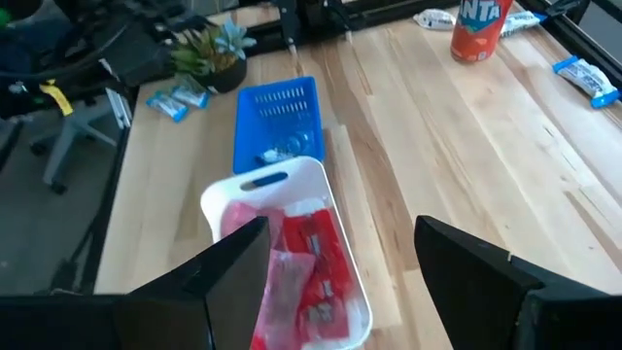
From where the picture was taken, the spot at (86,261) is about 0.410 m away.
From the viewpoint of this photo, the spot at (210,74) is 0.506 m away.
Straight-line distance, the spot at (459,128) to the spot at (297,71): 0.288 m.
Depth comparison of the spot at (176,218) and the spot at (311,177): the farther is the spot at (176,218).
